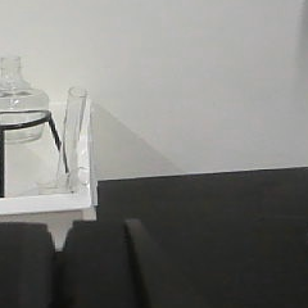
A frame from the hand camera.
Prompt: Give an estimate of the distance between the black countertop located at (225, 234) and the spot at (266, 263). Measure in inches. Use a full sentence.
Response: Measured point to point, the black countertop located at (225, 234) and the spot at (266, 263) are 2.8 in apart.

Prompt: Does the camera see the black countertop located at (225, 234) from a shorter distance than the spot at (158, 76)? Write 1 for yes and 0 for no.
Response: 1

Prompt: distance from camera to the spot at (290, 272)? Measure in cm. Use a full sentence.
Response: Measured from the camera, the spot at (290, 272) is 58.9 cm away.

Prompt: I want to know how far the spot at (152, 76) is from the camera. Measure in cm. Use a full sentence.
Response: Seen from the camera, the spot at (152, 76) lies at a depth of 80.4 cm.

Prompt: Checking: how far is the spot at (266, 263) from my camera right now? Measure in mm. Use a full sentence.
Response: In camera coordinates, the spot at (266, 263) has a depth of 608 mm.

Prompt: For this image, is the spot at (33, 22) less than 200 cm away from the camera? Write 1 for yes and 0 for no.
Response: 1

